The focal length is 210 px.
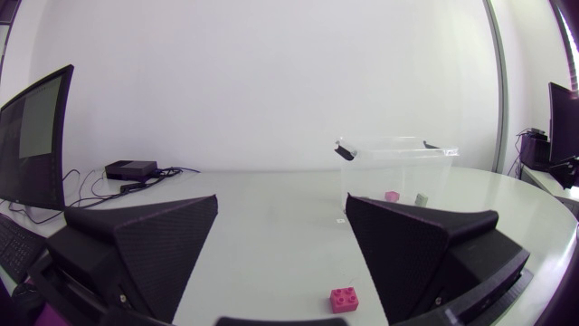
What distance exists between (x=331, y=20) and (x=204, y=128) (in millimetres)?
681

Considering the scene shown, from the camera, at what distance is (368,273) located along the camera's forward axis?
0.871 feet

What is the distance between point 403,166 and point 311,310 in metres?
0.301

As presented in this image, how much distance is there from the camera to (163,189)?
604 mm

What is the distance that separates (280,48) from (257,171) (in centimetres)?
49.8

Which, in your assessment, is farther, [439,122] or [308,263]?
[439,122]

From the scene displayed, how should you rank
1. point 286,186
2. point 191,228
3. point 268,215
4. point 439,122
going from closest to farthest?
point 191,228
point 268,215
point 286,186
point 439,122

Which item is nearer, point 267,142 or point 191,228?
point 191,228

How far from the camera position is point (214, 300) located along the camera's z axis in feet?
0.724

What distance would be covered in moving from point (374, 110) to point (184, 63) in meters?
0.811

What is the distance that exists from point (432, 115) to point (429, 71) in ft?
0.708

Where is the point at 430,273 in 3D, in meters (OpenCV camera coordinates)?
(0.044, 0.037, 0.040)

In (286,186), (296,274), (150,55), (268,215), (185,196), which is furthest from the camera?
(150,55)

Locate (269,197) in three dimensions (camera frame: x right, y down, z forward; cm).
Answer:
(-3.4, 14.4, 57.7)

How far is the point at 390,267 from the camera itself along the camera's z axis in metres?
0.061

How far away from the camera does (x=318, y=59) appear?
2.424 ft

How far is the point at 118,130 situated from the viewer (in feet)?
2.539

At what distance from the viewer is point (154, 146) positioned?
0.793 meters

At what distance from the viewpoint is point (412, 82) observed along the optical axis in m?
0.755

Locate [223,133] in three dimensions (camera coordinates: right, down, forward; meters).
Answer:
(-0.230, -0.056, 0.790)

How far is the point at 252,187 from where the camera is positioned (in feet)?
2.142

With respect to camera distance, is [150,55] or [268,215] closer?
[268,215]

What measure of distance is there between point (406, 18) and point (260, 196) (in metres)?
1.004
